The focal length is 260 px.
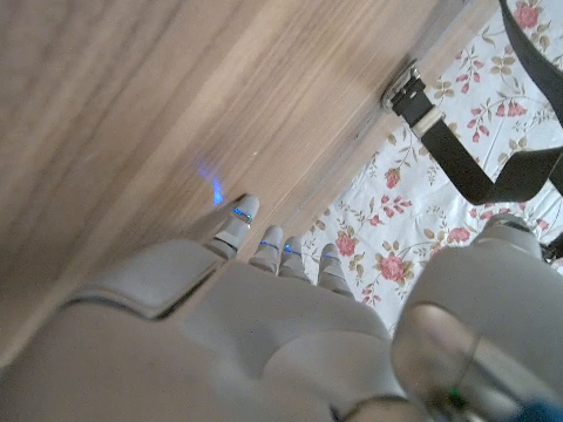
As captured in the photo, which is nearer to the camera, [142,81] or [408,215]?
[142,81]

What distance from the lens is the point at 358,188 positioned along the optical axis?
0.610 meters

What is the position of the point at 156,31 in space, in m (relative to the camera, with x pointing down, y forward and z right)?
(-0.047, 0.081, -0.034)

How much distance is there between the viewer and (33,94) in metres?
0.072

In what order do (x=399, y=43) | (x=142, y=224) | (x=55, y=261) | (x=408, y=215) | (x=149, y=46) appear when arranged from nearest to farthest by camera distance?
1. (x=149, y=46)
2. (x=55, y=261)
3. (x=142, y=224)
4. (x=399, y=43)
5. (x=408, y=215)

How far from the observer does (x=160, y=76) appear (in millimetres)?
91

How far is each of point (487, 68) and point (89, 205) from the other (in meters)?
0.730

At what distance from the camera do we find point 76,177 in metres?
0.095

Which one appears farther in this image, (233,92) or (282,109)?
(282,109)

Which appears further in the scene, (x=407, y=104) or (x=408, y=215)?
(x=408, y=215)

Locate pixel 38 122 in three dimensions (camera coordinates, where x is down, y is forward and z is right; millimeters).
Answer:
(-21, 77, -62)

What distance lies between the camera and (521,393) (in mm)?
38

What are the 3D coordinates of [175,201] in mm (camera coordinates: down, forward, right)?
(-4, 144, -53)

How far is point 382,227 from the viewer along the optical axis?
591 mm

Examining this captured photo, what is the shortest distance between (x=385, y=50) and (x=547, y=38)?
59.5 centimetres

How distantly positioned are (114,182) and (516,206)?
2.289ft

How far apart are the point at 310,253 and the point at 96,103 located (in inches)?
23.18

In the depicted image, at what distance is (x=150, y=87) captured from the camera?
9.1 centimetres

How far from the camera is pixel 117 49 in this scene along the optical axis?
7.7cm

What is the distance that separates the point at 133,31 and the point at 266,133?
9.1cm

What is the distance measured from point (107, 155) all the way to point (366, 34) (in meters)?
0.162

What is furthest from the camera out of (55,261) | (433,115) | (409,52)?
(433,115)

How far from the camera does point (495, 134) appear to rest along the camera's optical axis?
20.43 inches
